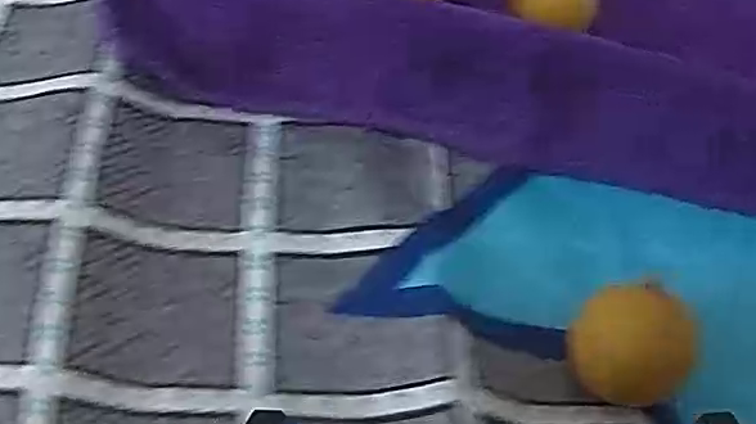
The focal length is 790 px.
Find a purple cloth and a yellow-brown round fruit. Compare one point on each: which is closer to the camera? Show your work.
Purple cloth: pixel (711, 84), depth ≈ 18.5 cm
Yellow-brown round fruit: pixel (633, 339), depth ≈ 15.4 cm
Depths: 15.4 < 18.5
Closer: yellow-brown round fruit
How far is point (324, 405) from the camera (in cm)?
14.7
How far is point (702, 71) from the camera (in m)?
0.185
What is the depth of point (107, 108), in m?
0.171
